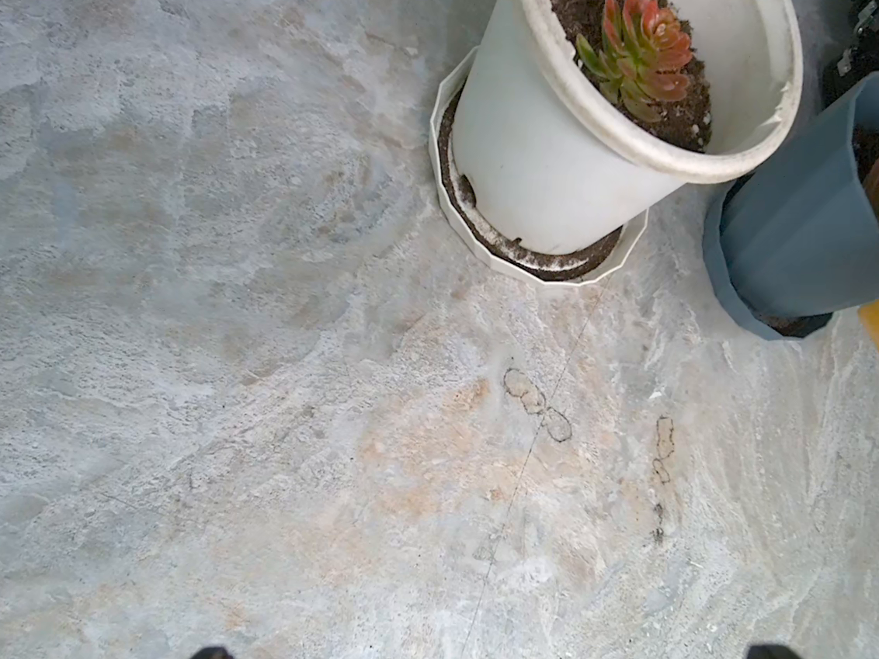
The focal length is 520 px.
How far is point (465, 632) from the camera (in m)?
0.304
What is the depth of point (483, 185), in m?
0.318
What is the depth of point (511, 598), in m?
0.317
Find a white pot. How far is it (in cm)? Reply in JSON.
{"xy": [561, 168], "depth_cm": 26.1}
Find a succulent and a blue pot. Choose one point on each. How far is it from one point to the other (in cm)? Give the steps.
Succulent: at (639, 61), depth ≈ 27.2 cm
Blue pot: at (800, 255), depth ≈ 35.5 cm
Gap in the image plane ≈ 15.3 cm
Depth gap = 35.5 − 27.2 = 8.3 cm
Straight-line distance = √(gap in the image plane² + depth gap²) = √(15.3² + 8.3²) = 17.4 cm
